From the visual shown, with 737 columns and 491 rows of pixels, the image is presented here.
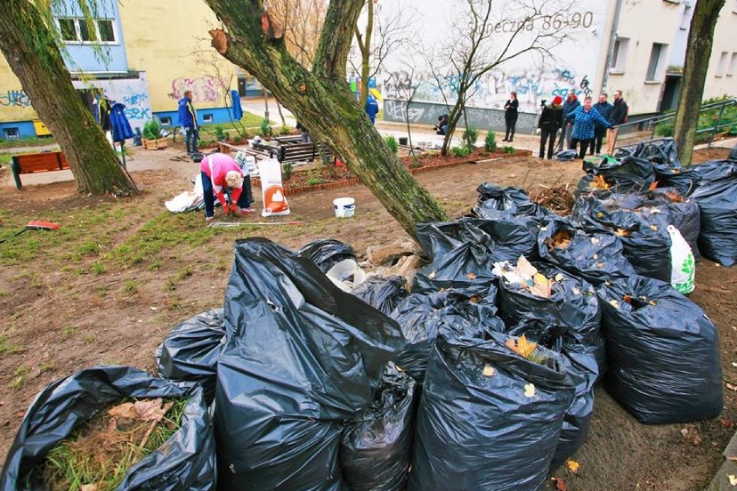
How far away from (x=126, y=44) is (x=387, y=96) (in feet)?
33.9

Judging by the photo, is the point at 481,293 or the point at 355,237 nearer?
the point at 481,293

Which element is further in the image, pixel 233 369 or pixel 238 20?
pixel 238 20

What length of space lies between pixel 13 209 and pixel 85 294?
4476mm

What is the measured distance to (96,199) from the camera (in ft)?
24.5

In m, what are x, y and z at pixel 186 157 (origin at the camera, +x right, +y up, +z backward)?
(-4.77, 2.30, -11.89)

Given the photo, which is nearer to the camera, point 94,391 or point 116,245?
point 94,391

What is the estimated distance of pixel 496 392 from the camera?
5.81 ft

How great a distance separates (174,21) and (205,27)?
50.1 inches

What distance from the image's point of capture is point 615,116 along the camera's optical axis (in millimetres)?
11063

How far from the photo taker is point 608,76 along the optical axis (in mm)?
13697

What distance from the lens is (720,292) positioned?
3830 mm

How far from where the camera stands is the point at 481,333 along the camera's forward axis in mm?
2169

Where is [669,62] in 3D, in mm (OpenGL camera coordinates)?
(10661, 6471, -16105)

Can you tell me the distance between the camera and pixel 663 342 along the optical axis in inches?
94.2

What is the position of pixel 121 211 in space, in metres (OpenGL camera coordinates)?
(-3.80, 0.53, -6.98)

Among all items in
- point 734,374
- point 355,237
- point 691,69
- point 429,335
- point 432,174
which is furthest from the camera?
point 432,174

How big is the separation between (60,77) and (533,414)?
8099 mm

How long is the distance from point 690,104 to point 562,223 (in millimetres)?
4798

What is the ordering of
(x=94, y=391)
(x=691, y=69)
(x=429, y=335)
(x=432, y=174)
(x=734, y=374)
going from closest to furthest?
(x=94, y=391) → (x=429, y=335) → (x=734, y=374) → (x=691, y=69) → (x=432, y=174)

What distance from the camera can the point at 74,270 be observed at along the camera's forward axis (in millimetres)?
4684

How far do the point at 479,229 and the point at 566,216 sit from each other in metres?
1.38

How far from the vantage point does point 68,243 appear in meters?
5.60
